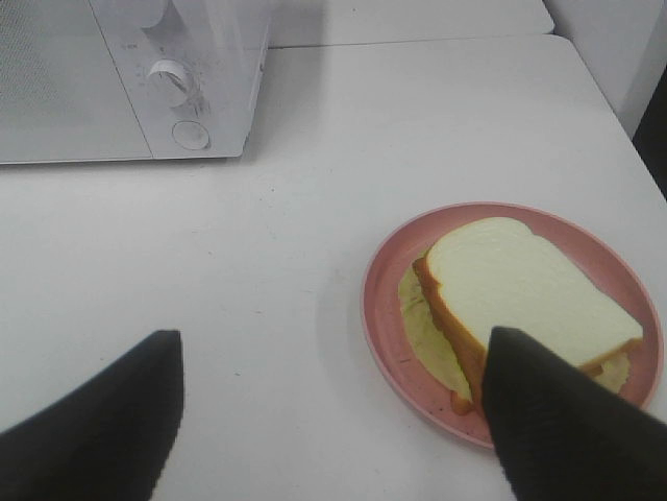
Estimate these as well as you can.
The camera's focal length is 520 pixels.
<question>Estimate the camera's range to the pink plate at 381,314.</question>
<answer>Somewhere near 39.8 cm.</answer>
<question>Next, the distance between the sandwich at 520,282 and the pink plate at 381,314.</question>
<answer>It's about 10.3 cm.</answer>
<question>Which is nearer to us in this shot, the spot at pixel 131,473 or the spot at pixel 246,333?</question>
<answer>The spot at pixel 131,473 is the nearer one.</answer>
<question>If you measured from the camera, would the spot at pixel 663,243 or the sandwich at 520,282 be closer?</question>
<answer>The sandwich at 520,282, I think.</answer>
